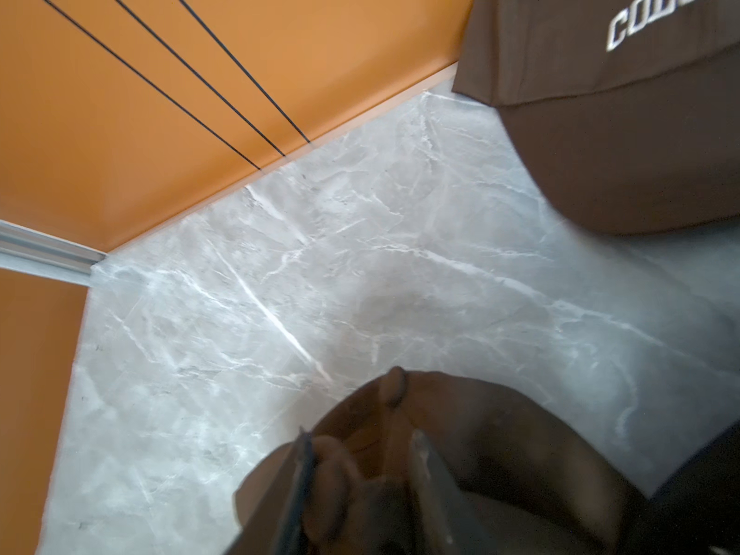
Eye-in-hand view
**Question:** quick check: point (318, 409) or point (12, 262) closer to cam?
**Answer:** point (318, 409)

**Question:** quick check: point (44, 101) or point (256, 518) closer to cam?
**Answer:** point (256, 518)

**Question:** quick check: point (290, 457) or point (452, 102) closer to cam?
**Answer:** point (290, 457)

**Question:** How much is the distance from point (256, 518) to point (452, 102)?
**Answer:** 28.3 cm

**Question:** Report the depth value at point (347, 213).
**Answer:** 27.6 cm

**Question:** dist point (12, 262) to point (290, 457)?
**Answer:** 56.4 cm

